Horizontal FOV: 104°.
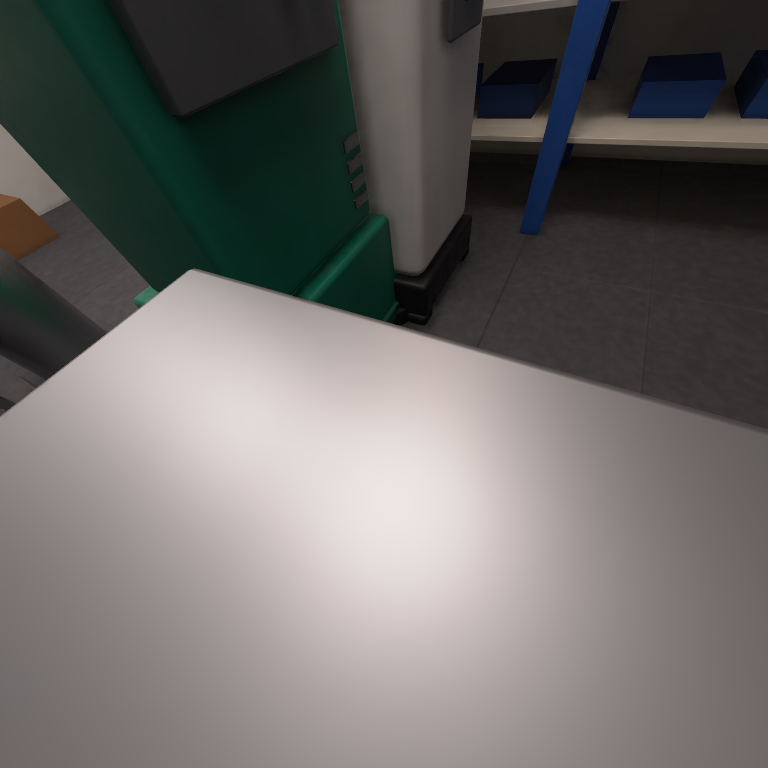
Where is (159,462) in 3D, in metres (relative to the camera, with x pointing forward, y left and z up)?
(0.180, 0.136, -0.048)

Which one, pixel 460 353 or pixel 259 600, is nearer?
pixel 259 600

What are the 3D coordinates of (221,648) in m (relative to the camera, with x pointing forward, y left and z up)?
(0.126, 0.069, -0.112)

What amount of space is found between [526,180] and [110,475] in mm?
2624

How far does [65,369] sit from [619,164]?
294.7 centimetres

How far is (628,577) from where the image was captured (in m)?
0.12

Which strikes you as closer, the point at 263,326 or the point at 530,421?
the point at 530,421

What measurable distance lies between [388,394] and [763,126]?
2.06m

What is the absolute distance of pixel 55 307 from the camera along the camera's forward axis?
1.16 m

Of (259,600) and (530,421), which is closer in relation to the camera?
(259,600)

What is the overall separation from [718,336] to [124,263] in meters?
3.34

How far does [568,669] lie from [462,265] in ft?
5.61

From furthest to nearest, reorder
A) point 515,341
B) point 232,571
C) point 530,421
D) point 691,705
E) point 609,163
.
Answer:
point 609,163 > point 515,341 > point 530,421 > point 232,571 > point 691,705

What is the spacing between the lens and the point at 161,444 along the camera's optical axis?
187 millimetres

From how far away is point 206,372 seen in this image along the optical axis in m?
0.22

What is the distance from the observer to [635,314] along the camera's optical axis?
1270 mm

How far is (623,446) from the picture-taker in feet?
0.50

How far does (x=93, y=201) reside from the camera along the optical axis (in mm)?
657

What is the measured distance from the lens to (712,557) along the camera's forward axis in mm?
122

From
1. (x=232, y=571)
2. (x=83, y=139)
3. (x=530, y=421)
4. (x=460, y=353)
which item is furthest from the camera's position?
(x=83, y=139)

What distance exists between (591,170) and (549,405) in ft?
8.80

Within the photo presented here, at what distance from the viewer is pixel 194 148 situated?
1.684 ft

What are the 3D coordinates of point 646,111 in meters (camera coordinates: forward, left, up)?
(1.330, -1.178, 1.223)
